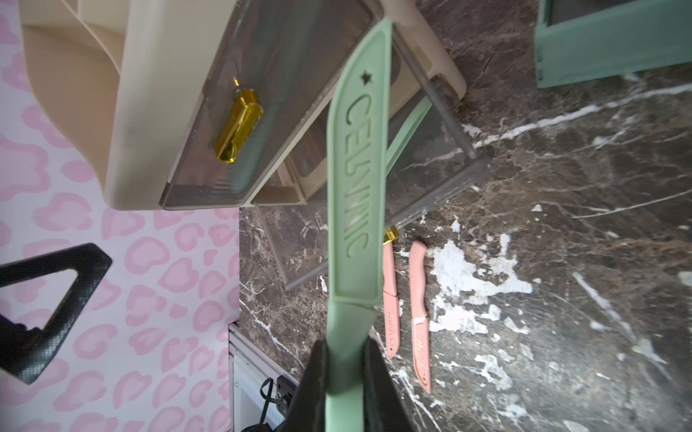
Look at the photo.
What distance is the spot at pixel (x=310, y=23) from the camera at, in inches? I'd say 4.7 in.
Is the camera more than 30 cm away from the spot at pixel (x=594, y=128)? Nope.
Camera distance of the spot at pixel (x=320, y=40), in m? Roughly 0.130 m.
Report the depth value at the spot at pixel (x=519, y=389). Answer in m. The camera is 0.237 m from the spot at pixel (x=519, y=389).
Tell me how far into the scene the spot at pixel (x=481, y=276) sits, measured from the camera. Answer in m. It's 0.252 m away.
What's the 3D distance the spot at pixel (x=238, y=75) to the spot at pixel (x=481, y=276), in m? approx 0.267 m
